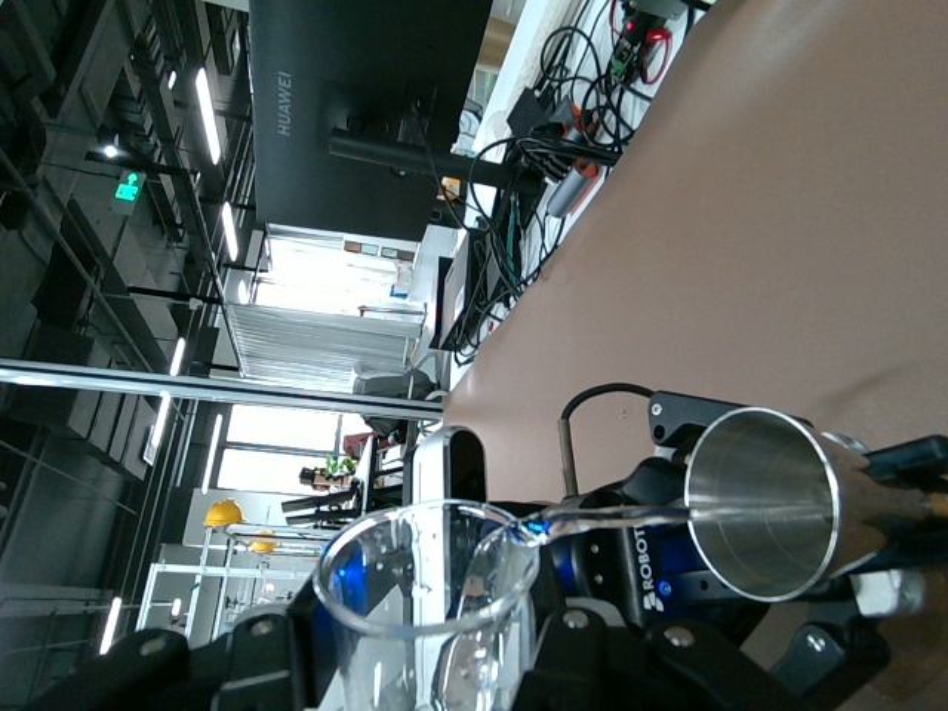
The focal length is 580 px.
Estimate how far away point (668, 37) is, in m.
0.565
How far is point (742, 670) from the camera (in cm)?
9.7
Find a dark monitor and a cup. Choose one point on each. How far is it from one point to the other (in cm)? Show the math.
Dark monitor: pixel (363, 67), depth: about 82.2 cm
Cup: pixel (439, 636), depth: about 11.1 cm
Offset across the image: about 49.9 cm
Depth offset = 82.2 - 11.1 = 71.1 cm
Straight-line distance = sqrt(offset across the image^2 + depth offset^2) = sqrt(49.9^2 + 71.1^2) = 86.9 cm
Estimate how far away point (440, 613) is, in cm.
14.8
